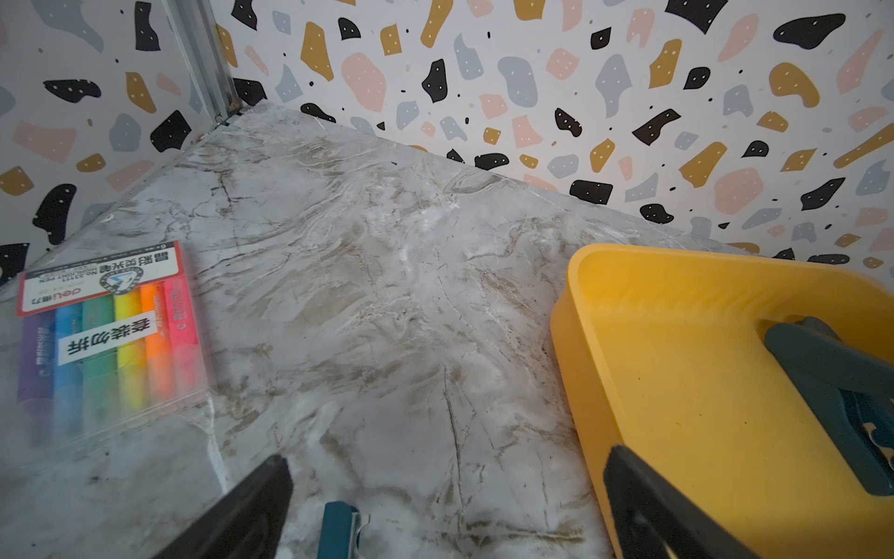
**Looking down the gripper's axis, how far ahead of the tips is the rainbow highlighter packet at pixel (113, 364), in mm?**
94 millimetres

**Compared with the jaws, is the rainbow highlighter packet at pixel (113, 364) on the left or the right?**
left

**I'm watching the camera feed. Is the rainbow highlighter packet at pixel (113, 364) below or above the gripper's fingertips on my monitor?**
above

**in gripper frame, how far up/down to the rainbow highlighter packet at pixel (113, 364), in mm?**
39 millimetres down

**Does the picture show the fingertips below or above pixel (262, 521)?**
above

